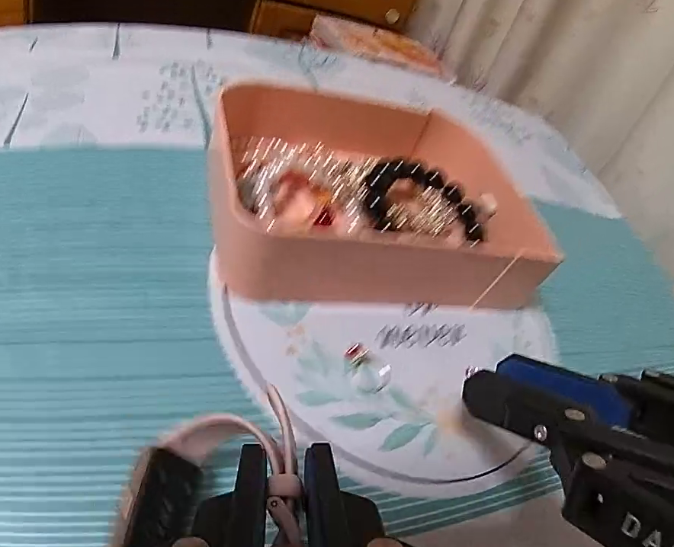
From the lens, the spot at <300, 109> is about 27.9 centimetres away.
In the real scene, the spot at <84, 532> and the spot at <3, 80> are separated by 32.3 centimetres, point to point.
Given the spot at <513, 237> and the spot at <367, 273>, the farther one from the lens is the spot at <513, 237>.
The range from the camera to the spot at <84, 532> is 12.2 centimetres.
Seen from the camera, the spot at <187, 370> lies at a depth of 17.6 centimetres.
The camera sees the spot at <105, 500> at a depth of 13.2 centimetres.
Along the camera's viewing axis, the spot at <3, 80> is 26.6 centimetres out.
